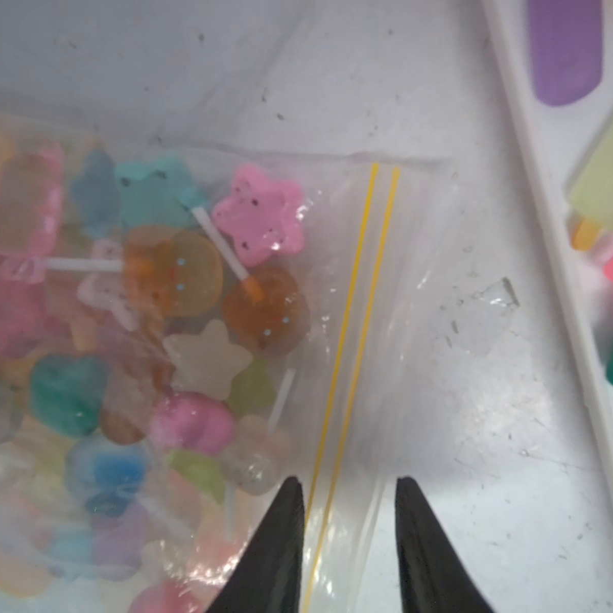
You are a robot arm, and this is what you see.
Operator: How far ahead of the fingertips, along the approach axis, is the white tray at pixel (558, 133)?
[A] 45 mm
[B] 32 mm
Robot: B
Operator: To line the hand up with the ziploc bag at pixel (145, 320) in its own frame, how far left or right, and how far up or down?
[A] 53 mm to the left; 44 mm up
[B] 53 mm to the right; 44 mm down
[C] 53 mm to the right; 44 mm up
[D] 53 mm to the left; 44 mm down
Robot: A
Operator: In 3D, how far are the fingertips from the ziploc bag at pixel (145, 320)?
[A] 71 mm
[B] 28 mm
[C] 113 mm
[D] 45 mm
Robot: A
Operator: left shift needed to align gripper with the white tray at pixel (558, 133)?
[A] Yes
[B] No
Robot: B
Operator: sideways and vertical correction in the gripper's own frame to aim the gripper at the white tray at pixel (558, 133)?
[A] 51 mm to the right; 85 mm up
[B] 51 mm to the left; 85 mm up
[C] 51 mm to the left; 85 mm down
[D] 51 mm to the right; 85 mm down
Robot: A
